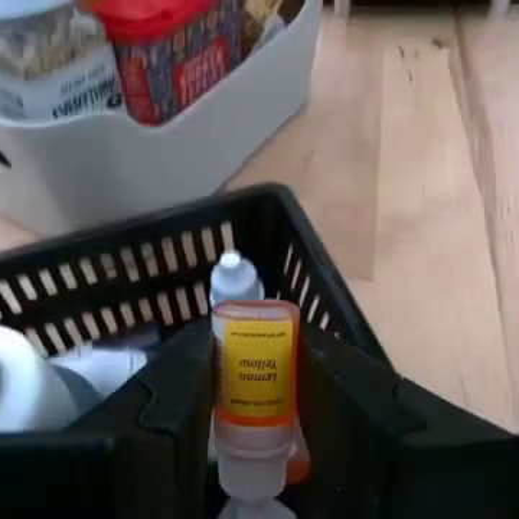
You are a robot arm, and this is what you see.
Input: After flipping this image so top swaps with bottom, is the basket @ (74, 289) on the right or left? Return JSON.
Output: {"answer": "left"}
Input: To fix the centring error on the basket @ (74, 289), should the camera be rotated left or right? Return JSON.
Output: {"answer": "left"}
